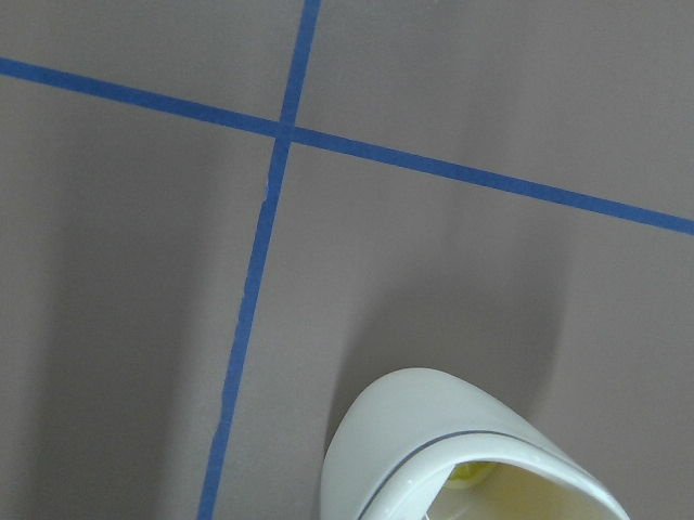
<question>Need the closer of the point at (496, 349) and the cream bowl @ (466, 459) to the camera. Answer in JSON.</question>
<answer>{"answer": "cream bowl @ (466, 459)"}</answer>
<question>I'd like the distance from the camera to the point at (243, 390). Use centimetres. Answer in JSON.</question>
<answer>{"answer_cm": 33.3}</answer>
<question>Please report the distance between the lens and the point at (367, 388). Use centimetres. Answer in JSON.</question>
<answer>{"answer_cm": 33.1}</answer>
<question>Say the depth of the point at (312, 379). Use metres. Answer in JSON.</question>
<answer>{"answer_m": 0.338}</answer>
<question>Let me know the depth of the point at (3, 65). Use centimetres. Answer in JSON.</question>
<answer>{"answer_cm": 30.1}</answer>
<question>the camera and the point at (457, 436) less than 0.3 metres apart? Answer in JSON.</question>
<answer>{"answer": true}</answer>
